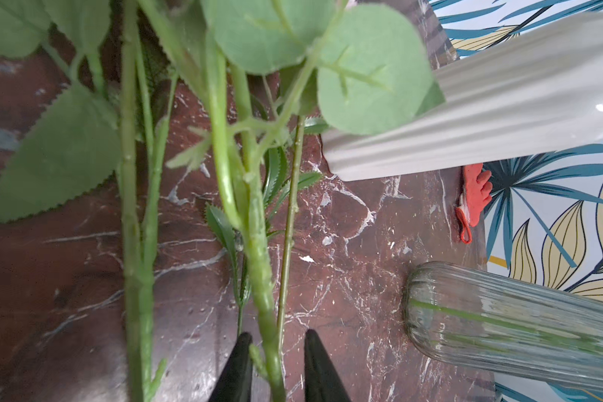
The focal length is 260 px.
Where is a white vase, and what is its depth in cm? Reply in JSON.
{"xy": [545, 93], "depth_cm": 11.7}
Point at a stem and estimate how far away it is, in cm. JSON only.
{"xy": [130, 222], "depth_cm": 10.7}
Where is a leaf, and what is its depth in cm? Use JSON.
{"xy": [64, 161], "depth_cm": 9.9}
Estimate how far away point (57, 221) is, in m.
0.100
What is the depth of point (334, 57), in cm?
6.9
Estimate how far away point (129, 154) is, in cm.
10.7
